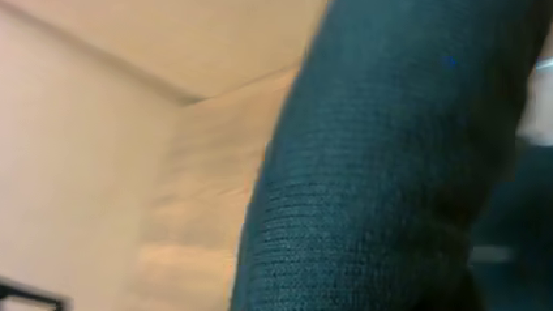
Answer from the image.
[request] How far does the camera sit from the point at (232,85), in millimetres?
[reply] Approximately 1002 mm.
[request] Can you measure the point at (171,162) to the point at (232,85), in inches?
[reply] Approximately 10.6 in.
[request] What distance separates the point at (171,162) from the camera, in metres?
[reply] Approximately 1.110 m.
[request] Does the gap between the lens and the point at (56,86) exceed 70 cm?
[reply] Yes.
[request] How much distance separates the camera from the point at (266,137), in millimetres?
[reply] Approximately 835 mm.
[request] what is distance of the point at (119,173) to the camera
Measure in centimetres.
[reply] Approximately 106.0 cm.
